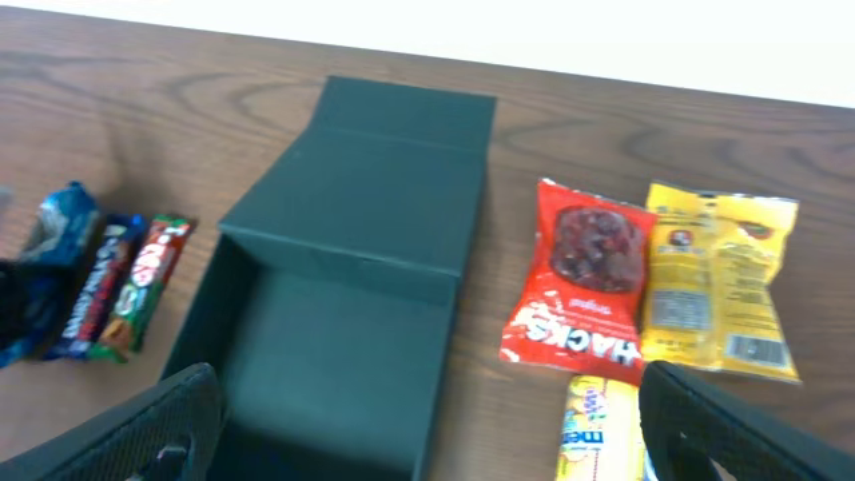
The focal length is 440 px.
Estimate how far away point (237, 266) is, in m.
0.377
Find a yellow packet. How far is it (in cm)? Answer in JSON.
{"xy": [719, 231], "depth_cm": 37.3}
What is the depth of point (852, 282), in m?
0.387
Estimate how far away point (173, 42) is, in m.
0.546
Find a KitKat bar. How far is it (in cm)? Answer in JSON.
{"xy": [120, 341], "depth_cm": 37.6}
